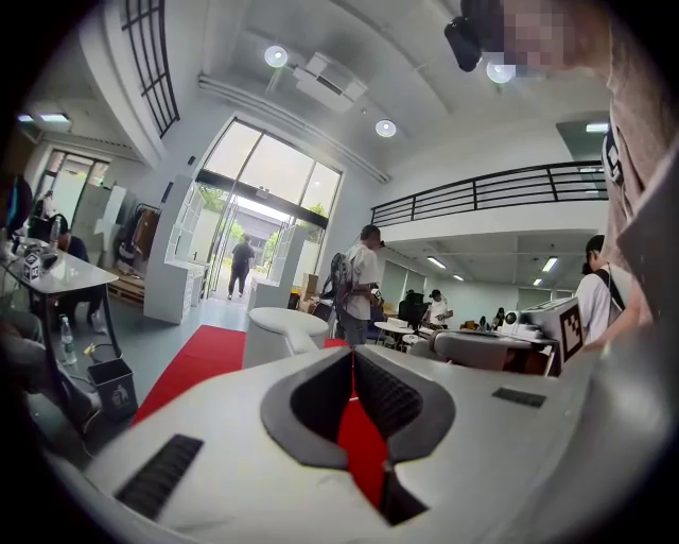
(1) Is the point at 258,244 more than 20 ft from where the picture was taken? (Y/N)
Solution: N
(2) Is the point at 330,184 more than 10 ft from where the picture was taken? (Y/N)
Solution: Y
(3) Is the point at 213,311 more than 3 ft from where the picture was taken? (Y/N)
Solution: Y
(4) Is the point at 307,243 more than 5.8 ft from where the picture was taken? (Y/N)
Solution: Y
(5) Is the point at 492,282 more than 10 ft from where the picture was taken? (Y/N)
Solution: Y
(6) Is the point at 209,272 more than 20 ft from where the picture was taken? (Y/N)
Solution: N
